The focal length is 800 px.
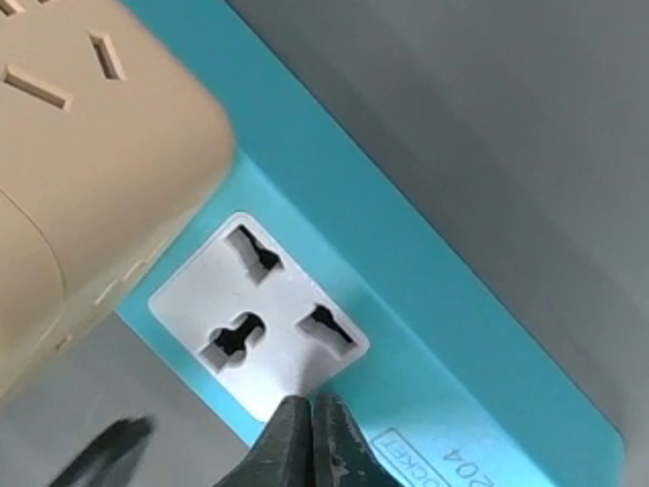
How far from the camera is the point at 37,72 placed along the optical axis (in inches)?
4.15

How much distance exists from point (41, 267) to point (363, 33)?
0.08 m

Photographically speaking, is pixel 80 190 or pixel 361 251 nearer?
pixel 80 190

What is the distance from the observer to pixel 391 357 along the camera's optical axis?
0.454 feet

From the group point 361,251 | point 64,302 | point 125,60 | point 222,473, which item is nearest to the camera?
point 64,302

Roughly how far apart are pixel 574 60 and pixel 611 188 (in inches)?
0.95

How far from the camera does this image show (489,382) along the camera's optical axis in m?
0.14

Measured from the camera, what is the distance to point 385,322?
0.445ft

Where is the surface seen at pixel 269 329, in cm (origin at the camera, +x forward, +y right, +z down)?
(14.5, -1.0, 1.6)

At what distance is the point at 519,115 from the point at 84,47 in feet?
0.25

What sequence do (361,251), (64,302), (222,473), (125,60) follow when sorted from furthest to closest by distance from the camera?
(222,473) → (361,251) → (125,60) → (64,302)

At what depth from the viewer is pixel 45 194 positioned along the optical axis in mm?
95

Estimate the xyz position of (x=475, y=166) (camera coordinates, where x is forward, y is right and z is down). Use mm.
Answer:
(152, 29, -14)

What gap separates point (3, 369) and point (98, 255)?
0.02 meters

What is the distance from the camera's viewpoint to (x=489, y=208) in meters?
0.15

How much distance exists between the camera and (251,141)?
5.34 inches

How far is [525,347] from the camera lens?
155 mm

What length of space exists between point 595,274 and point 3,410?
0.585 ft

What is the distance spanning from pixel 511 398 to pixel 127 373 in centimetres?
11.1

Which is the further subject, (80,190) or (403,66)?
(403,66)

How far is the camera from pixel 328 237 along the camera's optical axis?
13.4 centimetres

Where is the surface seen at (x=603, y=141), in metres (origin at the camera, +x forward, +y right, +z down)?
(0.142, 0.049, -0.018)

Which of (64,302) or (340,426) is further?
(340,426)
